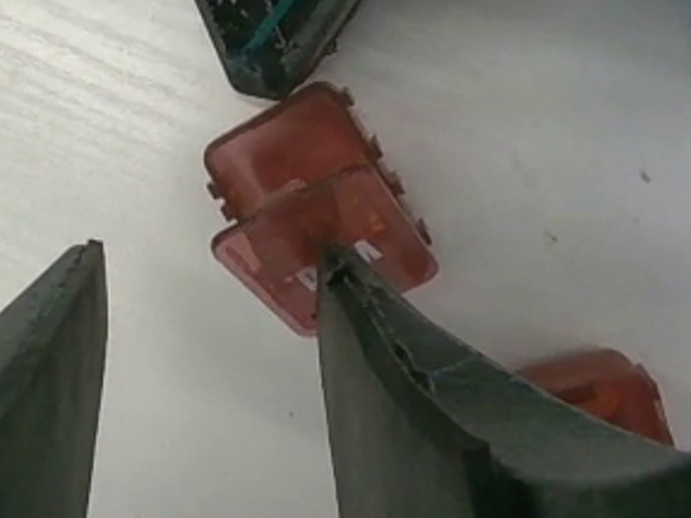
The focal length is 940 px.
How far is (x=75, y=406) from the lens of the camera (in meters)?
0.112

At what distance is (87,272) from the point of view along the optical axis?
0.419 feet

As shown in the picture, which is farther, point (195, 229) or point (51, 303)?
point (195, 229)

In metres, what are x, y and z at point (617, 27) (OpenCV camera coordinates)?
(0.050, -0.043, 0.176)

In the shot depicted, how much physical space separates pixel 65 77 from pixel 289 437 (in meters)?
0.089

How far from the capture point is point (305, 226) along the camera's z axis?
0.167 m

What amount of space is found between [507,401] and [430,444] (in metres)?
0.016

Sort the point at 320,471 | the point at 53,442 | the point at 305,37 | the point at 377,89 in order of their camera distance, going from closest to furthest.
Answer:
the point at 53,442
the point at 305,37
the point at 377,89
the point at 320,471

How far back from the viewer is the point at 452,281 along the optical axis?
19.2cm

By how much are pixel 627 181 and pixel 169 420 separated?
10.6cm

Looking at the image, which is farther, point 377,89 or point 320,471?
point 320,471

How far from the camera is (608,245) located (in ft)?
0.622

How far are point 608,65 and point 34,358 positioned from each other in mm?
125

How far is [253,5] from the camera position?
149 millimetres

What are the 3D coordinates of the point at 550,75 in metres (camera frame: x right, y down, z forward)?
(0.038, -0.035, 0.179)

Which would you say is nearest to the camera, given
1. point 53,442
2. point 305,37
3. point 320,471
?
point 53,442

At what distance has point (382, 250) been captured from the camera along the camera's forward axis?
0.169 metres

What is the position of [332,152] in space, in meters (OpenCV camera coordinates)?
(-0.003, -0.019, 0.169)

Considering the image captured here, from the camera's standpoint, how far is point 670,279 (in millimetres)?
191

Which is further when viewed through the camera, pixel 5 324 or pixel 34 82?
pixel 34 82

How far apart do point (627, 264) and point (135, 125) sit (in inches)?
3.94

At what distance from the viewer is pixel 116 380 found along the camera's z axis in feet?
0.658
